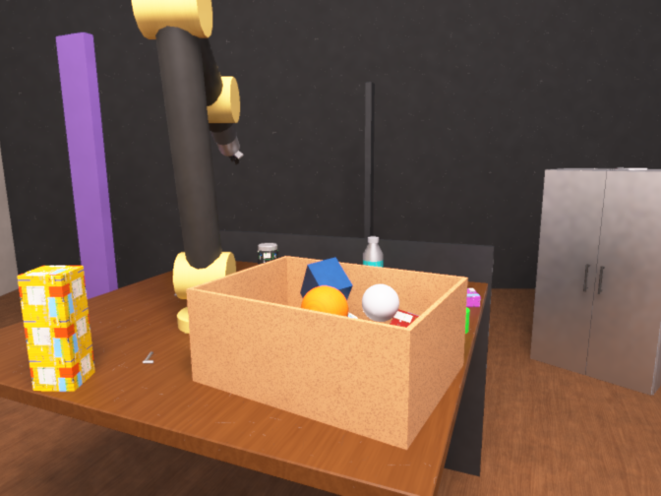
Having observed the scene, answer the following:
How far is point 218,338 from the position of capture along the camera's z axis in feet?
2.557

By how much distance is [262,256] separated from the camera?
1.356 m

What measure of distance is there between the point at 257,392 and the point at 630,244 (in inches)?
76.97

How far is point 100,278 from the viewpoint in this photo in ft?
7.134

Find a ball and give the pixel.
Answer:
(380,303)

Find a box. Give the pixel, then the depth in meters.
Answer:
(57, 327), 0.768 meters

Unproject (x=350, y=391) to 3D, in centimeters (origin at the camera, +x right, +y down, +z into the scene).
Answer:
(2.8, 20.3, 66.7)

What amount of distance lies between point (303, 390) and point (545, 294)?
200.3 centimetres

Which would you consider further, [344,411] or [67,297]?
[67,297]

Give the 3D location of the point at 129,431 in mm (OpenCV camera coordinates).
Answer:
(-312, 284, 717)

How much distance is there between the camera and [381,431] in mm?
654

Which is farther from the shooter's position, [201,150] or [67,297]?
[201,150]

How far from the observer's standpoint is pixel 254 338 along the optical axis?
2.429ft

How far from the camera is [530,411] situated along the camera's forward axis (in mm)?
1979

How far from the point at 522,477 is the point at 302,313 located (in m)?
1.301

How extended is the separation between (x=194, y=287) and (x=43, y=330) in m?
0.256

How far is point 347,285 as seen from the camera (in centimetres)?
85.5

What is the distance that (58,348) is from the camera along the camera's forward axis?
2.545 feet
